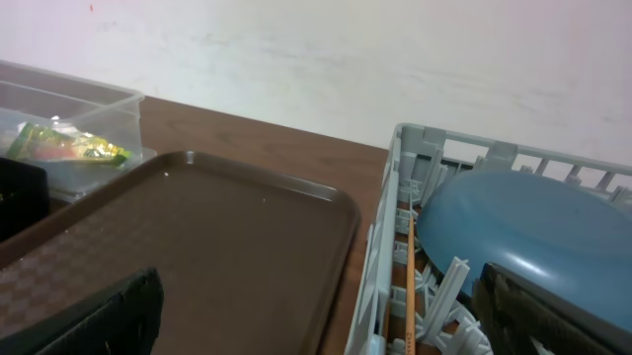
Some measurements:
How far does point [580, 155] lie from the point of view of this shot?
52.8 centimetres.
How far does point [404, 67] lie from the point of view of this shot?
54.8 centimetres.
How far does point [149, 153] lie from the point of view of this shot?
47.5 centimetres.
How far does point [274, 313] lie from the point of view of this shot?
27.8 centimetres.
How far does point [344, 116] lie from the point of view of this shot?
61.5 centimetres.
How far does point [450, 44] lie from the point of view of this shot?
51.5 centimetres.
